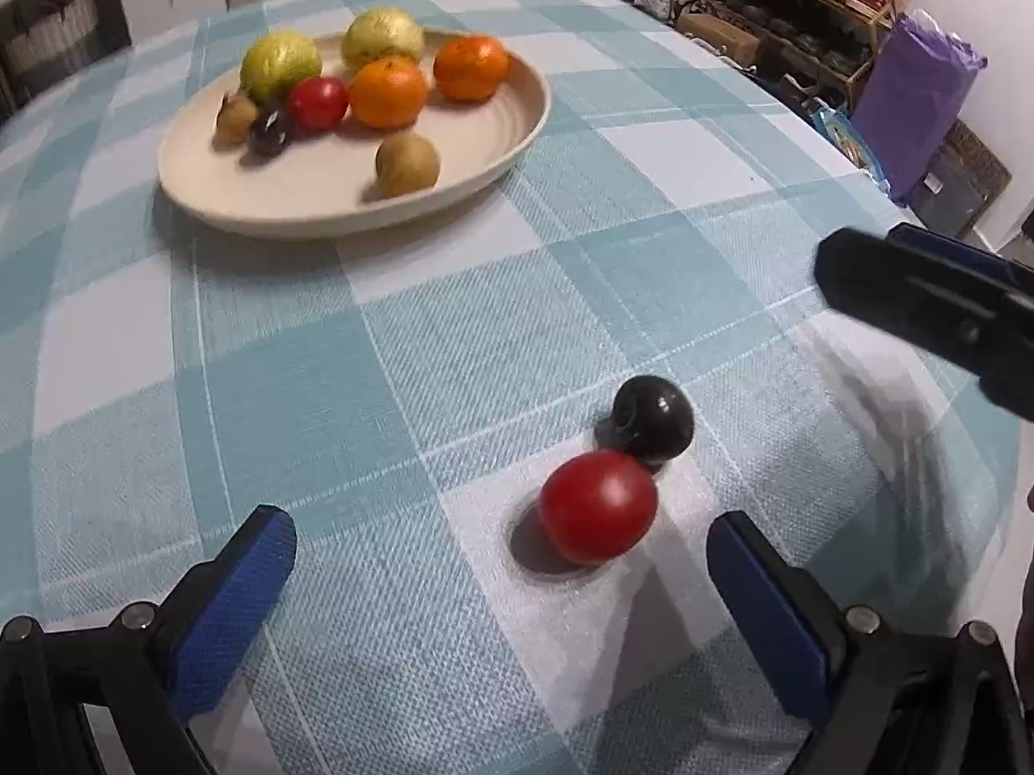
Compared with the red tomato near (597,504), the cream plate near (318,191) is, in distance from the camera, farther.
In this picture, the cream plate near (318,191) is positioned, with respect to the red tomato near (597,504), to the left.
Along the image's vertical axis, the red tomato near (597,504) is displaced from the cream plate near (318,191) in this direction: down.
